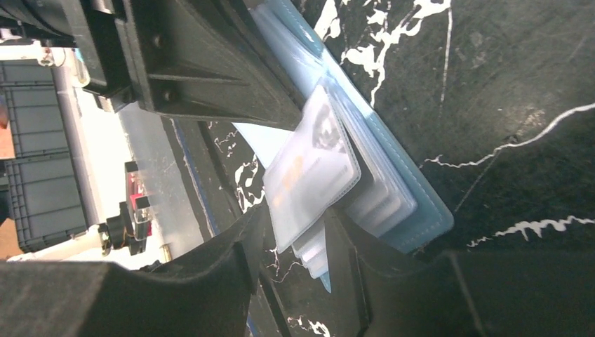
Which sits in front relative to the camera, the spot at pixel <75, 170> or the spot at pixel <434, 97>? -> spot at pixel <434, 97>
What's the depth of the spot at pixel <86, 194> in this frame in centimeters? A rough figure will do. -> 205
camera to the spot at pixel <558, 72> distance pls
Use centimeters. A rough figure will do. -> 8
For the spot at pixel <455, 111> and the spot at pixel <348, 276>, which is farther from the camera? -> spot at pixel <455, 111>
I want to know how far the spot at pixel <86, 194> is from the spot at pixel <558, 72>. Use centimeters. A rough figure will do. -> 249
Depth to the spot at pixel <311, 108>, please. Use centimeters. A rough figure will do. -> 16
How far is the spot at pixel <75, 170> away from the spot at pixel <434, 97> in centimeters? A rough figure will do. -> 255
